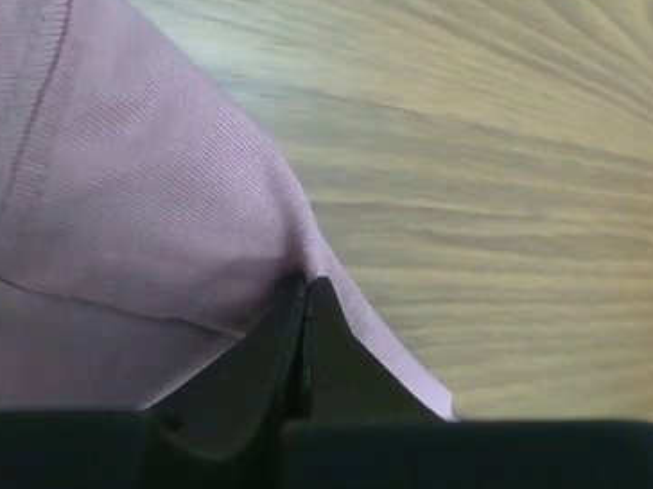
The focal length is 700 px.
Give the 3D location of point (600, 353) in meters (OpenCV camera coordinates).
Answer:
(0.099, 0.039, 0.253)

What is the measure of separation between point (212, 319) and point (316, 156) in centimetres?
3.9

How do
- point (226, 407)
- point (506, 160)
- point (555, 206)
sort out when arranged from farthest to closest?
point (555, 206)
point (506, 160)
point (226, 407)

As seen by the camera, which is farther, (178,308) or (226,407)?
(178,308)

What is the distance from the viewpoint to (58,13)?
0.315 feet

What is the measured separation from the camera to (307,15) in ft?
0.422

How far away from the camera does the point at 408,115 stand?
15.3 centimetres

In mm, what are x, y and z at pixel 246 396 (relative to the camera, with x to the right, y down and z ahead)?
(-9, 18, 84)

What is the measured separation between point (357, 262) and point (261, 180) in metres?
0.044

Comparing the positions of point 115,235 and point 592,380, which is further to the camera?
point 592,380

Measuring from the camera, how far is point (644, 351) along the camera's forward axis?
276 mm

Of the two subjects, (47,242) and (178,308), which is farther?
(178,308)

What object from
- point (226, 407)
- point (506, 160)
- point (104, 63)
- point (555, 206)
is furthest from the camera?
point (555, 206)

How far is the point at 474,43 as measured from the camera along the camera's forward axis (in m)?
0.157

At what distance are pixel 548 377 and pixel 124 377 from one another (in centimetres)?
15.6

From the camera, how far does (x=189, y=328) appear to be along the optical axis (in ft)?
0.441

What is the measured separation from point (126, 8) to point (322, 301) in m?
0.059

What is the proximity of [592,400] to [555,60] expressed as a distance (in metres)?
0.144

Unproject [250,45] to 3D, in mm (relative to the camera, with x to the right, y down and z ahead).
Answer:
(-14, -36, 124)

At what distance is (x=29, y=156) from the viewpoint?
10.1cm

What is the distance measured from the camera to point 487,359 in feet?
0.690

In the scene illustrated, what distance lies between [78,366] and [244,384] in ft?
0.156

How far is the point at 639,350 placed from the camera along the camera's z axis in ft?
0.892
